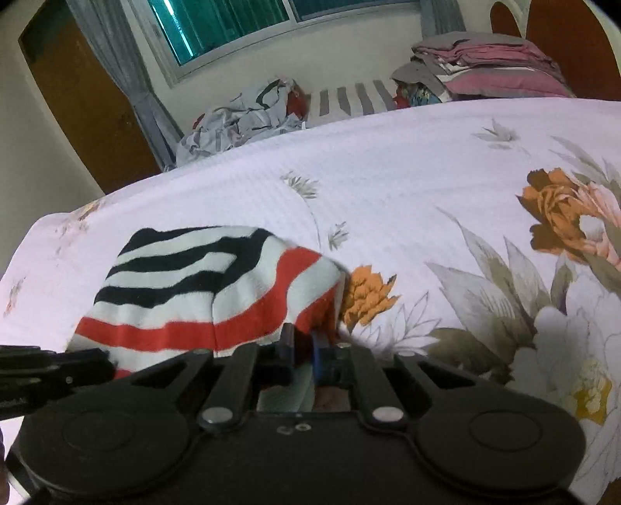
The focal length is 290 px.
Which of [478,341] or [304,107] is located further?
[304,107]

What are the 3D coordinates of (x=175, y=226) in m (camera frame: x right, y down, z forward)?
(-0.154, -0.046, 0.319)

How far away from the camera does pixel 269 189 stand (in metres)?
0.300

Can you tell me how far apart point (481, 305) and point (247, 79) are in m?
1.825

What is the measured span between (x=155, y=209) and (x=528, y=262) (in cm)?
43.8

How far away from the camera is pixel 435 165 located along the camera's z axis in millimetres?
241

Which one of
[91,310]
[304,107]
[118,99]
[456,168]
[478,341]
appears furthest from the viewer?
[118,99]

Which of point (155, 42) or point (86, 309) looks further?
point (155, 42)

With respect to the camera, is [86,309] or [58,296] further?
[58,296]

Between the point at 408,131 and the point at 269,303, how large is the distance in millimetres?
261

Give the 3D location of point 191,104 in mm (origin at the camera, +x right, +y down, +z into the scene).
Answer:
(-760, -1075, 1603)

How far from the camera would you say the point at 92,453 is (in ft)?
0.113

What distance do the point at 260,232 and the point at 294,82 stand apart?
1.522 meters

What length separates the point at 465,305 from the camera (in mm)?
153

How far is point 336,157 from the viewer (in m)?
0.300

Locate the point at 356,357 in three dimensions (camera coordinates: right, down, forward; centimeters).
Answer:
(1.7, 3.0, 9.2)

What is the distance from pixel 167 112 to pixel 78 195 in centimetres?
126.4

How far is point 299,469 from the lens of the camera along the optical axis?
0.041m

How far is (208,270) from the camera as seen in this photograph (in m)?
0.187

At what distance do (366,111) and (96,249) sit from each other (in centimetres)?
111.7

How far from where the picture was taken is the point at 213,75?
146.1 cm

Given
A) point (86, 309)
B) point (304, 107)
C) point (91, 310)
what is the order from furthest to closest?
1. point (304, 107)
2. point (86, 309)
3. point (91, 310)

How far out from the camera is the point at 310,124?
43.70 inches
